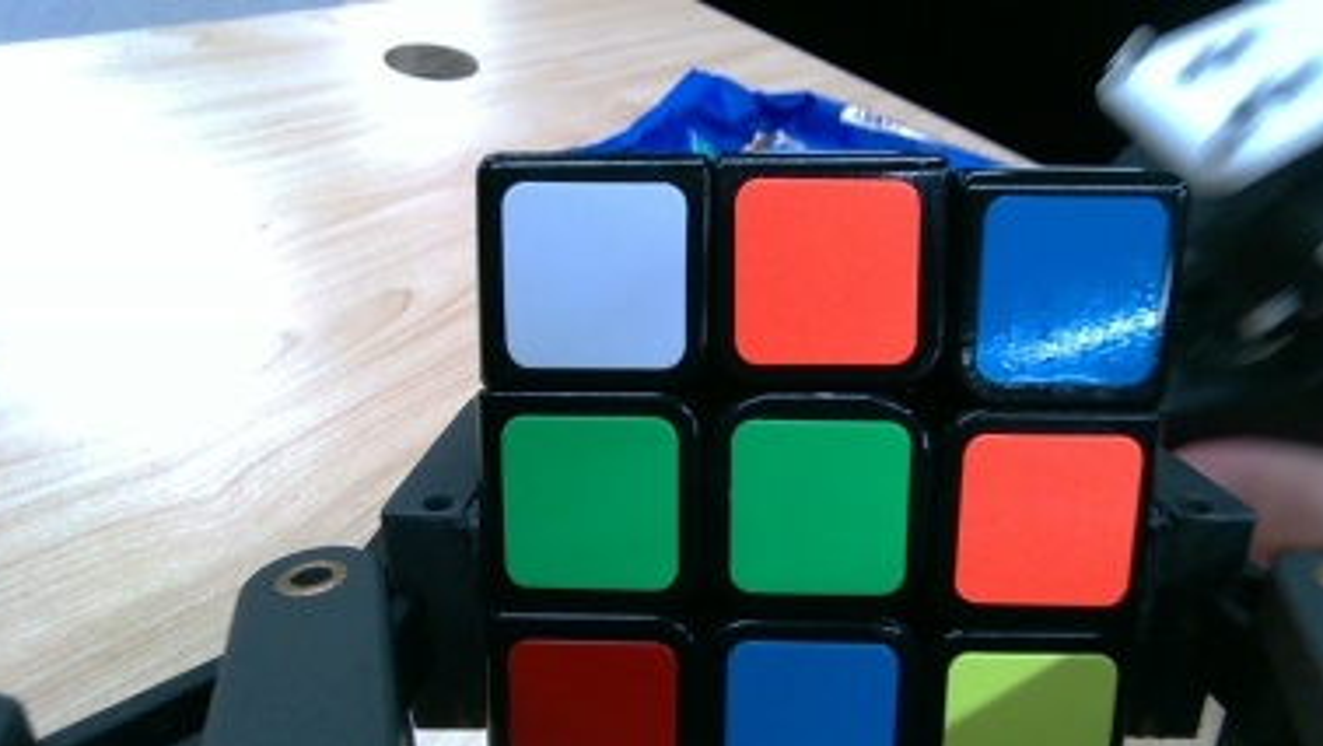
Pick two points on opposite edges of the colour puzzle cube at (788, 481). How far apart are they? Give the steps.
Real size ≈ 6.0 cm
Endpoints: (485, 475), (1146, 489)
Size in the image = sqrt((1146 - 485)^2 + (489 - 475)^2) = 661 px
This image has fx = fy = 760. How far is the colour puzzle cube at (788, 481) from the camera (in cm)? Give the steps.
Distance = focal length * real size / size in the image = 760 * 6.0 / 661 = 6.9 cm
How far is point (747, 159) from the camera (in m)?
0.07
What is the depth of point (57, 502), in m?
0.19
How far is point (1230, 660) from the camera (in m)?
0.07
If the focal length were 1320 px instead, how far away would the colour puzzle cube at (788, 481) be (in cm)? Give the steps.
Distance = focal length * real size / size in the image = 1320 * 6.0 / 661 = 12.0 cm
